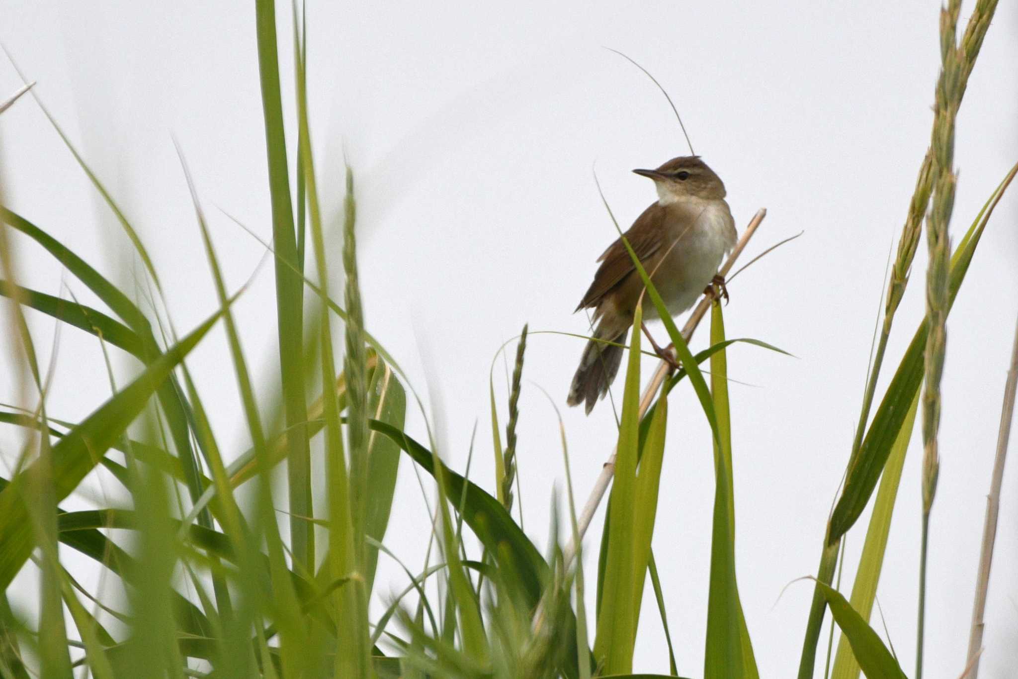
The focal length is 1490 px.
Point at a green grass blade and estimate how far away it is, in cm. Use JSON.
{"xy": [621, 533], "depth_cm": 63.0}
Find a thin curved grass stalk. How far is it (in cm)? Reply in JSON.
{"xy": [654, 388], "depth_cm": 76.0}
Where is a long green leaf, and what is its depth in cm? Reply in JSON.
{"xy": [383, 457], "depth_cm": 71.5}
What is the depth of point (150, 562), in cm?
49.4
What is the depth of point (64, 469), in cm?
56.3
